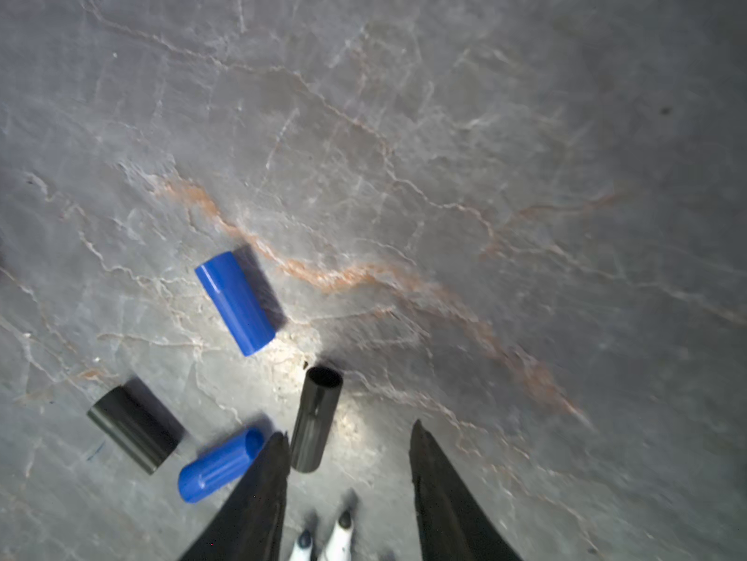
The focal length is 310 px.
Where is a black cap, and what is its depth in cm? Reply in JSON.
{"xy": [315, 422], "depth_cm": 11.1}
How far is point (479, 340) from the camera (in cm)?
11.1
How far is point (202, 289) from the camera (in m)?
0.122
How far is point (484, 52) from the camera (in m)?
0.098
